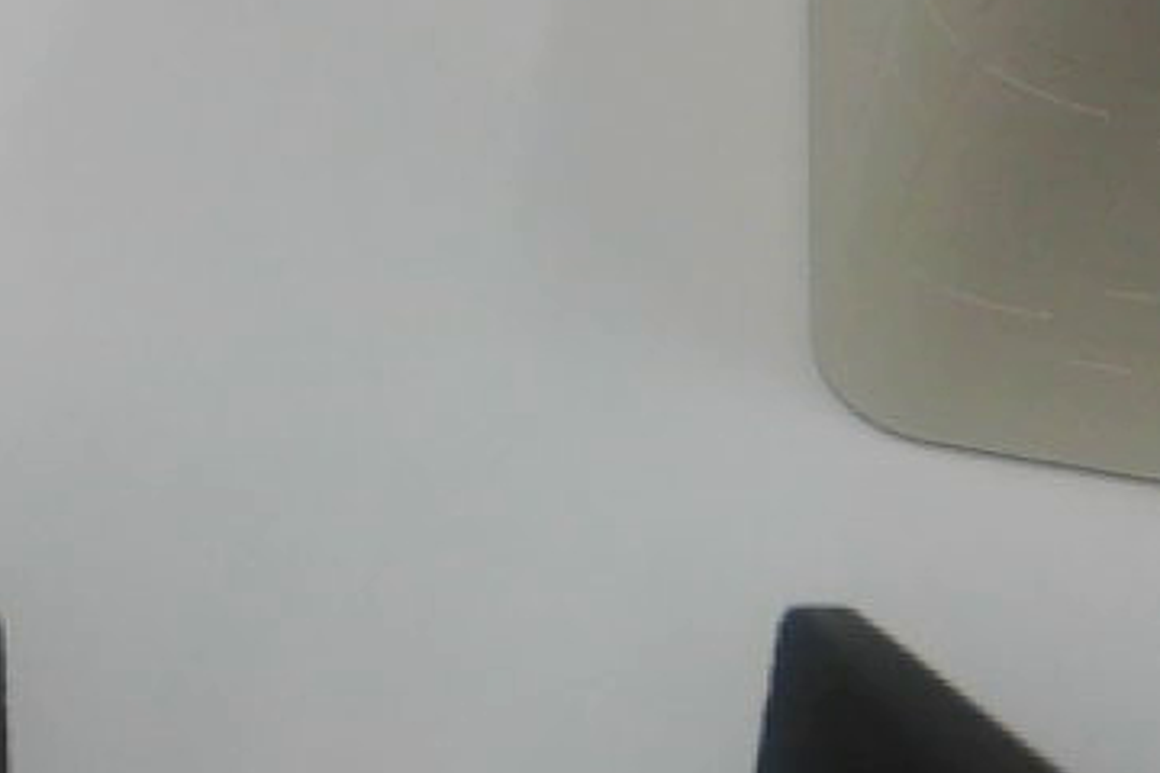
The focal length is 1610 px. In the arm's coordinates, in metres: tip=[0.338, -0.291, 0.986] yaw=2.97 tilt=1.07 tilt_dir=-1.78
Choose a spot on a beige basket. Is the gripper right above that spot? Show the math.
Beige basket: at (1093, 136)
Spot straight below the gripper: below the image
Gap right in the image ≈ 0.159 m
Gap up in the image ≈ 0.187 m
Image right, in the arm's axes = (cos(yaw), sin(yaw)) = (cos(2.97), sin(2.97)) = (-0.985, 0.171)
Image up, in the arm's axes = (-sin(yaw), cos(yaw)) = (-0.171, -0.985)
Move = gap right × image right + gap up × image up = 0.159 × (-0.985, 0.171) + 0.187 × (-0.171, -0.985) = (-0.189, -0.157) m
New position = tip + move = (0.338, -0.291) + (-0.189, -0.157) = (0.149, -0.448) m
Length of the move = √((-0.189)² + (-0.157)²) = 0.246 m
Lined up (within 0.02 m)? 0.246 ≥ 0.02, so no
